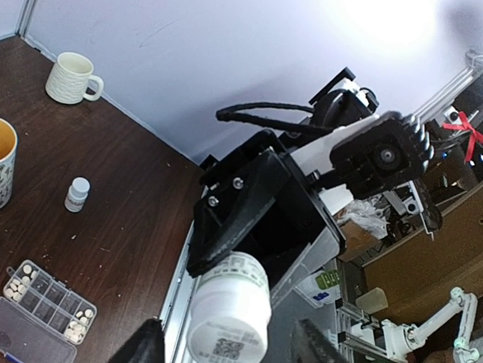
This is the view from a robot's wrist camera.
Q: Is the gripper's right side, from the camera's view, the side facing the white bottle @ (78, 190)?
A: No.
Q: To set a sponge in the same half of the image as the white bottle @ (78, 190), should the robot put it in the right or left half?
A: Left.
